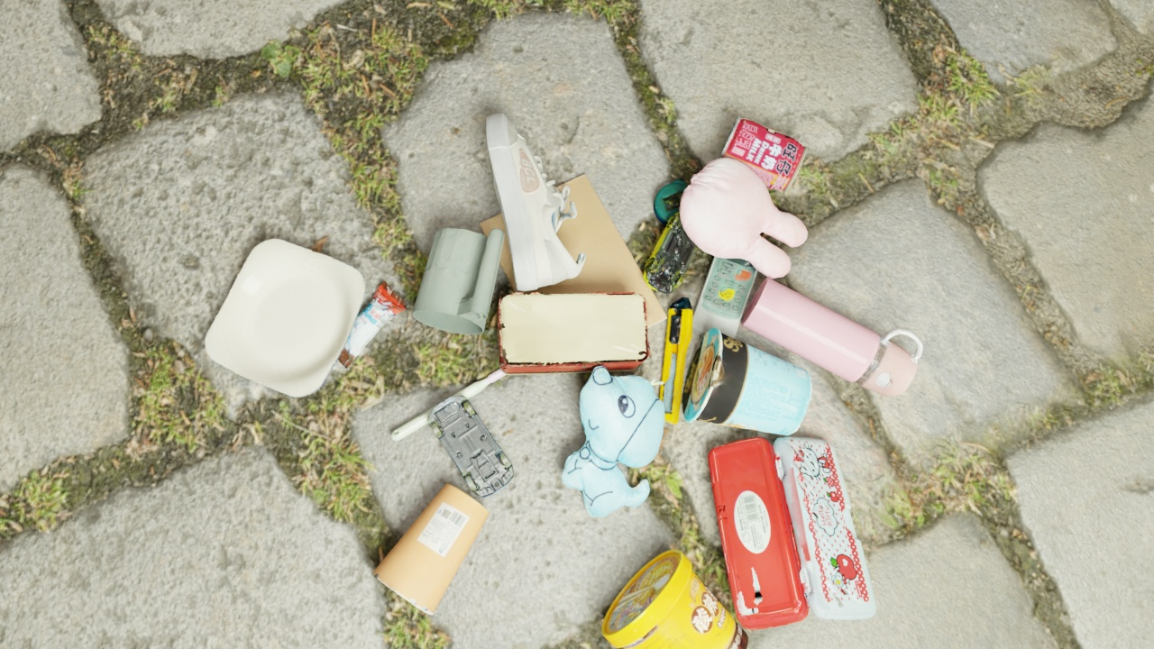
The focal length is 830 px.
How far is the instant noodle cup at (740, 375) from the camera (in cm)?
93.4
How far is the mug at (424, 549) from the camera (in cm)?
89.0
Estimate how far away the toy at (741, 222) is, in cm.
98.3
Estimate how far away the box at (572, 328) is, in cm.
93.3
